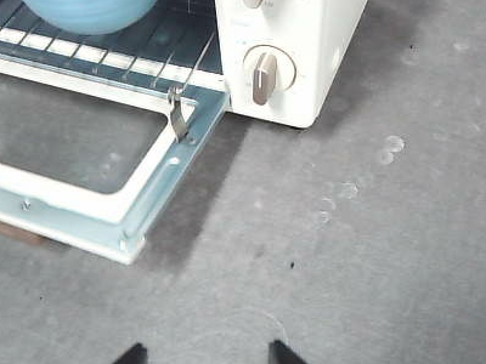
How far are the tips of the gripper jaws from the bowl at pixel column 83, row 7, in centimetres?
My estimate: 29.0 cm.
